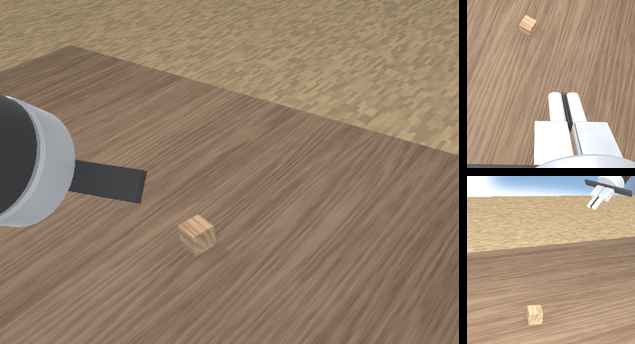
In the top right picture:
1. Going 50 centimeters along the direction the fingers point: short of the block located at 528,25 still?
Nope
2. What's the lateral misalignment of the block located at 528,25 relative to the jaws?
4.3 centimeters to the left
